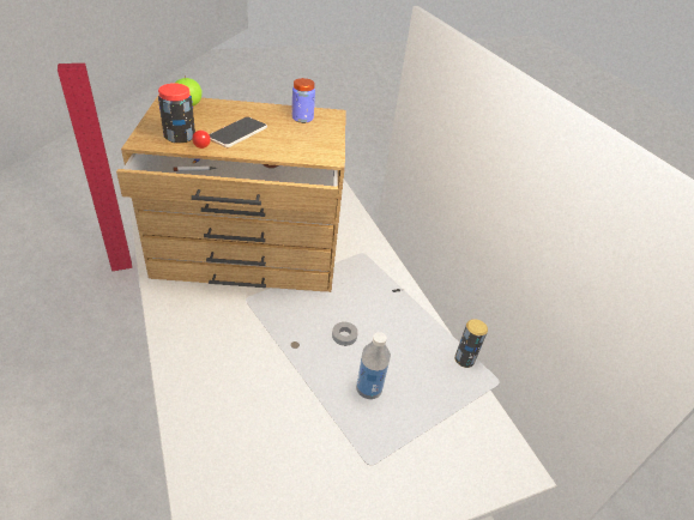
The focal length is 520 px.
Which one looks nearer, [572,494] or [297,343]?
[297,343]

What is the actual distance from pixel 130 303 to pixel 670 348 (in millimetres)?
2241

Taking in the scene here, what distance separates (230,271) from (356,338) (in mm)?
398

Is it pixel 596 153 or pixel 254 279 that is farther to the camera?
pixel 254 279

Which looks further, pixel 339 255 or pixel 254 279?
pixel 339 255

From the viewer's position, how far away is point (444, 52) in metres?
1.674

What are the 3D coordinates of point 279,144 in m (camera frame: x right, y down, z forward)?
(-0.169, -0.289, 1.285)

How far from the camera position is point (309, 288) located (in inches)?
58.02

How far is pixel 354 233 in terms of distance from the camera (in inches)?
68.06

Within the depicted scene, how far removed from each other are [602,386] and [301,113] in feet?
3.389

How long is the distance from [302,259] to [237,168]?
11.63 inches

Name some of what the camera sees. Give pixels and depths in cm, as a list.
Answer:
- can (471, 343): 127.3 cm
- phone (237, 132): 129.5 cm
- bottle (373, 367): 115.7 cm

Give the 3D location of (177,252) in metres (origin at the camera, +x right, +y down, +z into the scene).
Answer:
(-0.460, -0.021, 1.388)

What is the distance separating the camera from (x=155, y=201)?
1.282 m

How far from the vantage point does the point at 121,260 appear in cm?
263.6

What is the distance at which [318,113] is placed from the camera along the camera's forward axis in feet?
4.722

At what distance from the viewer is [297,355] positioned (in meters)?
1.314

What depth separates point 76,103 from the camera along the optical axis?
81.66 inches
